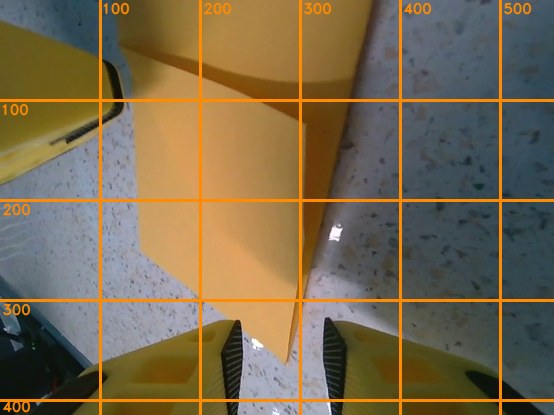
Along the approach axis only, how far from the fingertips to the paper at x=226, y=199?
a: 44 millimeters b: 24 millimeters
a
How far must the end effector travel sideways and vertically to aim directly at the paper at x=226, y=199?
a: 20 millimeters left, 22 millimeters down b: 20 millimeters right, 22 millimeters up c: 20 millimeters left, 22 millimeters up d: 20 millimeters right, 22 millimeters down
c
